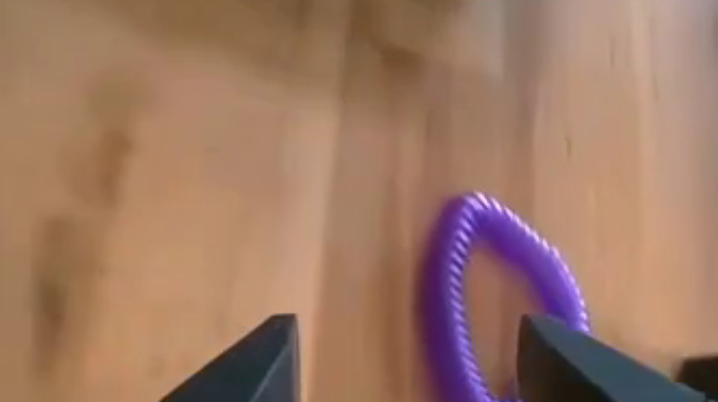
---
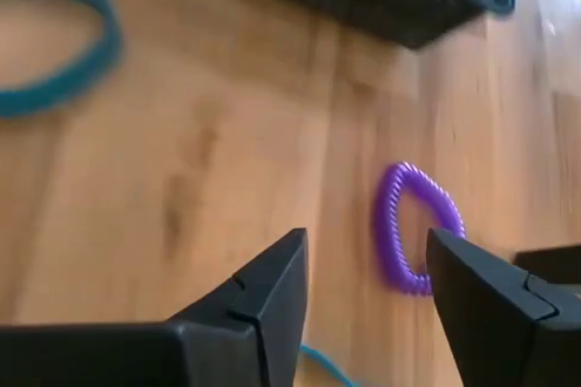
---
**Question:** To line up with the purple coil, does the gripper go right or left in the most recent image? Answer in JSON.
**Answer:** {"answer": "right"}

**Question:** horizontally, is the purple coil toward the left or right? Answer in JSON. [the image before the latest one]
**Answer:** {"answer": "right"}

